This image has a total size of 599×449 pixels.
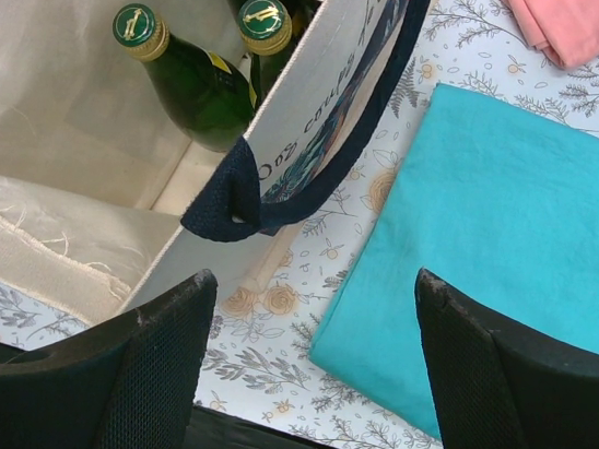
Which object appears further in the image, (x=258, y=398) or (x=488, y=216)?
(x=258, y=398)

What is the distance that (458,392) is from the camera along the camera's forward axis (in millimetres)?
100

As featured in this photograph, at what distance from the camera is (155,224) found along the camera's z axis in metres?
0.27

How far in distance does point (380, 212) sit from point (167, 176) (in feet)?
0.68

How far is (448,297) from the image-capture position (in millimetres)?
111

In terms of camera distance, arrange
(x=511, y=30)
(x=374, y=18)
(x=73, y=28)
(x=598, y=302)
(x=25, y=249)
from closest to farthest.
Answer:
(x=25, y=249) → (x=374, y=18) → (x=73, y=28) → (x=598, y=302) → (x=511, y=30)

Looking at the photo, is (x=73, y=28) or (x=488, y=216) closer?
(x=73, y=28)

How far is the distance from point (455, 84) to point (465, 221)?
0.13 metres

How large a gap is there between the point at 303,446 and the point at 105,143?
12.01 inches

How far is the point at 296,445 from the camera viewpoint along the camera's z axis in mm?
387

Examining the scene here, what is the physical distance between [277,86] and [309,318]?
0.28 metres

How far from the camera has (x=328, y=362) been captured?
361mm

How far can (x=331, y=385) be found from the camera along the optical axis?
0.39 m

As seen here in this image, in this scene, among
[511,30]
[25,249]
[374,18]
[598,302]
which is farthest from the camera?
[511,30]

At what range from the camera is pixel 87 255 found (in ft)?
0.64

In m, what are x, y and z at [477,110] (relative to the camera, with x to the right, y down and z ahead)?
(0.148, -0.095, 0.350)

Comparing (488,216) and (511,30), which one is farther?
(511,30)

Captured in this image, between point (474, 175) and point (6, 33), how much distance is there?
326 mm

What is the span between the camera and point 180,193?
16.53 inches

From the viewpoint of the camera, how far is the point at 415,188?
362 millimetres

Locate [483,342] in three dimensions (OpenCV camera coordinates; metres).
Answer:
(0.037, 0.024, 0.085)

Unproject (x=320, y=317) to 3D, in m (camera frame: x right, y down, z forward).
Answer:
(0.020, 0.085, 0.393)

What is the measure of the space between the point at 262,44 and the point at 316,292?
23.2cm
